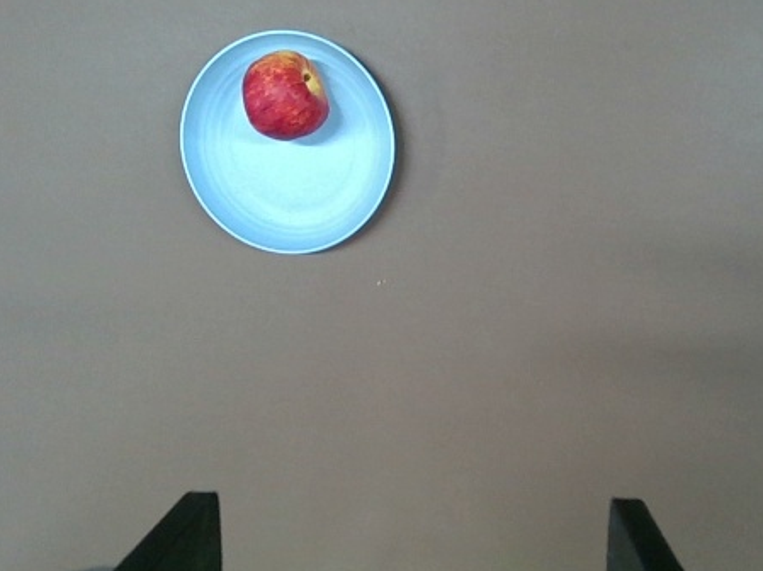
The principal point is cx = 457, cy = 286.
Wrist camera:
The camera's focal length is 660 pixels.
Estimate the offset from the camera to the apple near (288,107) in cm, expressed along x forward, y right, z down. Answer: (51.5, -13.3, -14.0)
